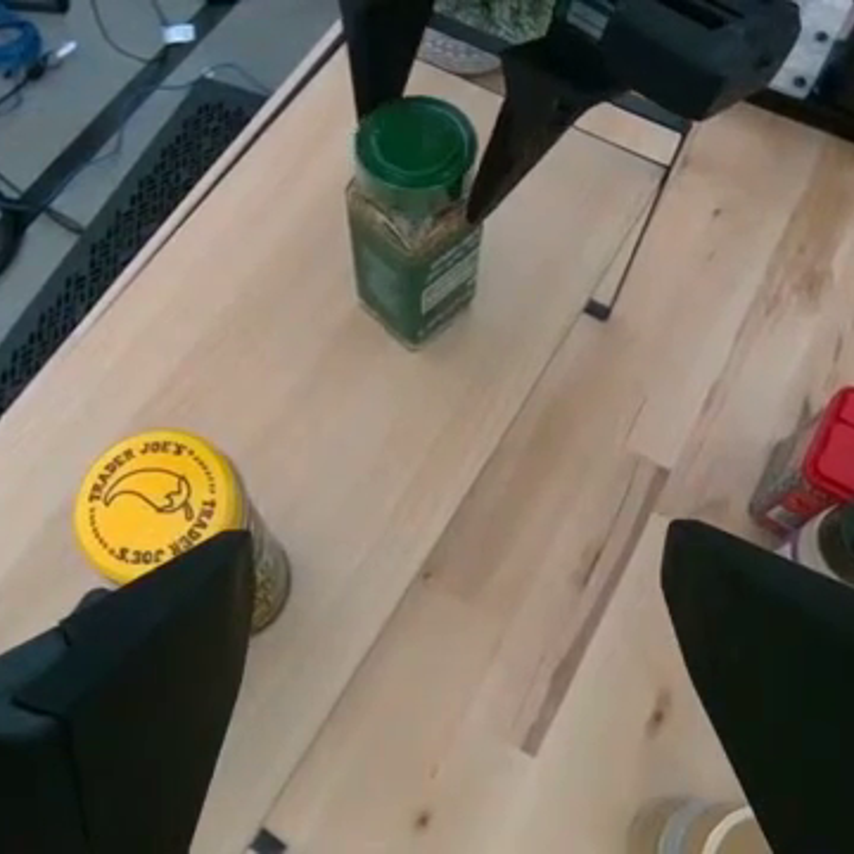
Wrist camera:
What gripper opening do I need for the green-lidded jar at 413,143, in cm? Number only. 4.5
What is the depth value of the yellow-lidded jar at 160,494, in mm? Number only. 221
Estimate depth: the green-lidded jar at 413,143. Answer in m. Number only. 0.273
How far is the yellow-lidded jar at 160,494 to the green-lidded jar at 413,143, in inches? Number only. 5.9
